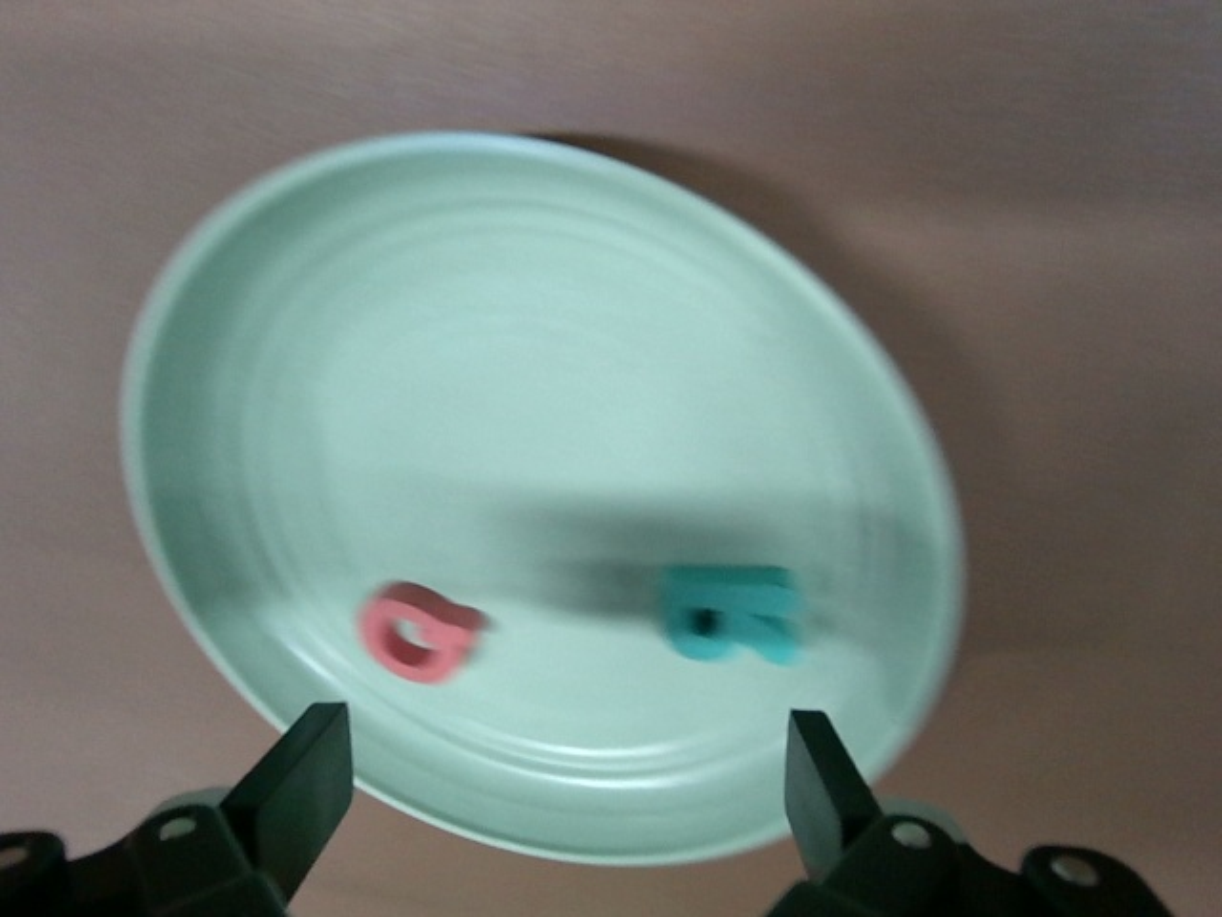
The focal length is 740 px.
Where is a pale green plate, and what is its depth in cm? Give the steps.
Position in the image: (480, 342)
Edges: (186, 244), (899, 752)
Size in pixels = sqrt((899 - 186)^2 + (752 - 244)^2) = 875 px
True size: about 19.0 cm
Distance = focal length * true size / size in pixels = 740 * 19.0 / 875 = 16.1 cm
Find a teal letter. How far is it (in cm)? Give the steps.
Position in the image: (730, 614)
Edges: (661, 615), (804, 615)
Size in pixels = 804 - 661 = 143 px
True size: about 3.6 cm
Distance = focal length * true size / size in pixels = 740 * 3.6 / 143 = 18.6 cm
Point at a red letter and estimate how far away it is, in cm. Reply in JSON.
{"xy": [421, 633], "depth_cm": 21.0}
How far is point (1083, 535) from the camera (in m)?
0.169
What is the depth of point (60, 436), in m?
0.219
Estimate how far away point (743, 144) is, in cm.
14.5
